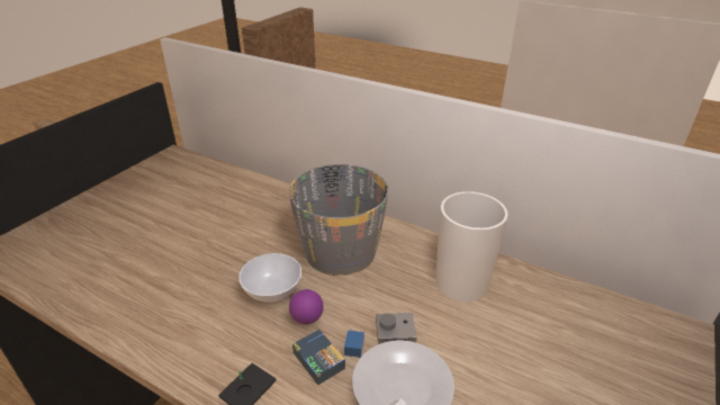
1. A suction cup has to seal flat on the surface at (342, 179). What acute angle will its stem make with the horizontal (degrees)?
6
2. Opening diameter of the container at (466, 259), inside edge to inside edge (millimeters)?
116
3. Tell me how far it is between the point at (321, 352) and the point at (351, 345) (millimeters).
56
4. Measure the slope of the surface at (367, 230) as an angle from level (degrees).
83
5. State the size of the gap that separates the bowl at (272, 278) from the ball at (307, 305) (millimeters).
16
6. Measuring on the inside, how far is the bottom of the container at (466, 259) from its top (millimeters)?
187
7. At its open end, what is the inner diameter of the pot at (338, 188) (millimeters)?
203
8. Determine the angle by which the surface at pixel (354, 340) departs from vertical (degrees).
90
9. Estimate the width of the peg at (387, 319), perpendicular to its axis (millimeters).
31
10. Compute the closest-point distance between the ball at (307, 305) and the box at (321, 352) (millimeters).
24
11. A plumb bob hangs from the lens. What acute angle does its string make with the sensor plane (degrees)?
34
